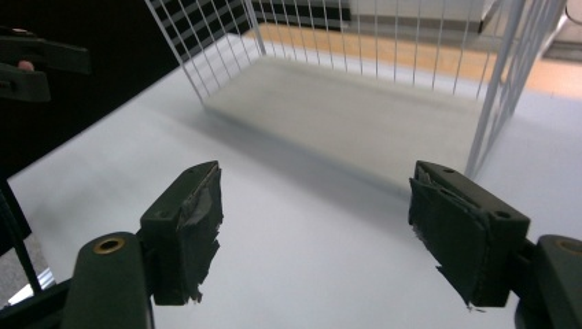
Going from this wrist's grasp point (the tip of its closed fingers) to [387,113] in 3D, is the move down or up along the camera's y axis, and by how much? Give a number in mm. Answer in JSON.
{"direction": "up", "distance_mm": 69}

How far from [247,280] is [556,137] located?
336 mm

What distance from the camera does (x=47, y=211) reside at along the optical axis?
41.0 cm

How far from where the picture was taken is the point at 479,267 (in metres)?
0.07

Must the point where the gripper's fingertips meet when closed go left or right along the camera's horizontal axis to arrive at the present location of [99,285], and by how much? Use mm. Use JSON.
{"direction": "left", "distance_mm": 44}

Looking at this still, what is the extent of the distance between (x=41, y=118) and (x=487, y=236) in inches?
48.75

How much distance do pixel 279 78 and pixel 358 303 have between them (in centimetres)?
34.8

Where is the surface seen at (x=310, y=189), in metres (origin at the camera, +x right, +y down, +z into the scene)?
(0.023, 0.028, 0.330)

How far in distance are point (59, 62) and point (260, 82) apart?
10.29 inches

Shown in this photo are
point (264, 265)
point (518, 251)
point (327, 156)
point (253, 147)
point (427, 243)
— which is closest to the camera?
point (518, 251)

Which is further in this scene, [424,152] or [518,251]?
[424,152]

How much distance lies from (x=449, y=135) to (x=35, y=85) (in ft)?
1.25

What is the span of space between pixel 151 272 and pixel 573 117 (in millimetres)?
411

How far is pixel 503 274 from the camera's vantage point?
0.224 ft

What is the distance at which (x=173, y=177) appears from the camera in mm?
399

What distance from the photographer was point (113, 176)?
43.0 centimetres

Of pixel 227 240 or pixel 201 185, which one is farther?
pixel 227 240

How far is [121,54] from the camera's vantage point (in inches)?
42.89

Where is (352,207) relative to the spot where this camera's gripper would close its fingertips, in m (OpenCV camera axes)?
(0.054, 0.038, 0.190)

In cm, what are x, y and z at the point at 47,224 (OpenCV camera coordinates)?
(-32.3, 8.0, 39.3)

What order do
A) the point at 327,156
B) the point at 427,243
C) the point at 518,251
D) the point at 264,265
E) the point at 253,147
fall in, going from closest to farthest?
1. the point at 518,251
2. the point at 427,243
3. the point at 264,265
4. the point at 327,156
5. the point at 253,147

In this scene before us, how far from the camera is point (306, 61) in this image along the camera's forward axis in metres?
0.50

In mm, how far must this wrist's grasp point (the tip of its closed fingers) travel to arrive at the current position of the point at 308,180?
228

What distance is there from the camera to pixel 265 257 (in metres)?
0.29

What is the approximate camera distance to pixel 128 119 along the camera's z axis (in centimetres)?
52.4

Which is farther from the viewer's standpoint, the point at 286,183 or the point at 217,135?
the point at 217,135

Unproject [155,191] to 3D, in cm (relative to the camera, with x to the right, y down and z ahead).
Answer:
(-17.6, 3.5, 38.8)
